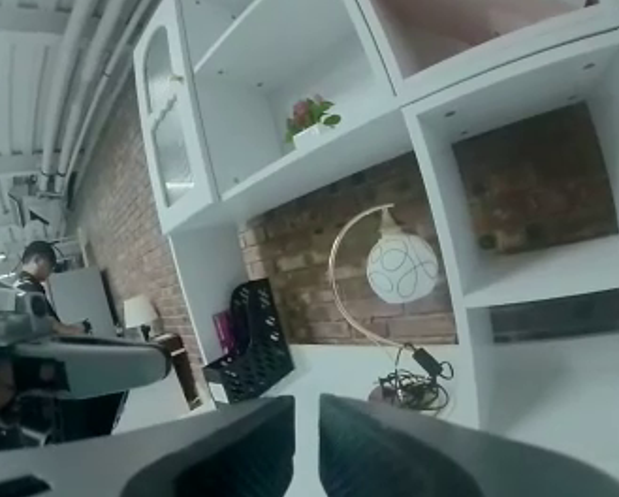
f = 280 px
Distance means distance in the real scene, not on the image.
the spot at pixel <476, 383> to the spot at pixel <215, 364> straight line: 643 millimeters
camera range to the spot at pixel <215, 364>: 726 millimeters
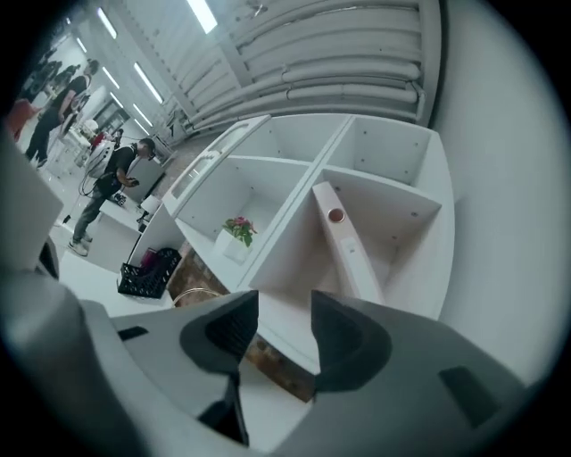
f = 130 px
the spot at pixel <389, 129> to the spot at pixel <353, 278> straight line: 484 millimeters
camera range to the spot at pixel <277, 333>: 168 millimeters
